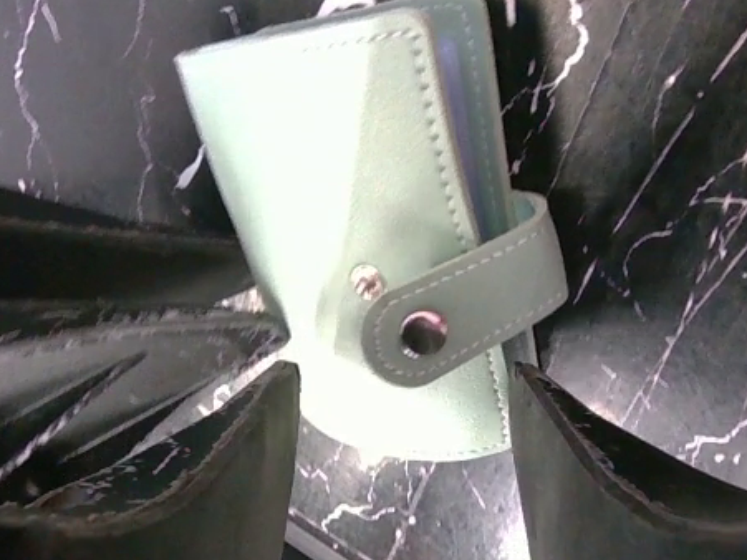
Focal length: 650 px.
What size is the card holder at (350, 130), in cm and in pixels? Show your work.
Physical span ~ 10.5 cm
Edges: (325, 18), (462, 458)
Span in the image = sqrt((462 - 325)**2 + (458 - 18)**2) = 461 px
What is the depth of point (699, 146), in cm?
12.1
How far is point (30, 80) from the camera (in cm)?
20.5
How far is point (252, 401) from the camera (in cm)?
11.6
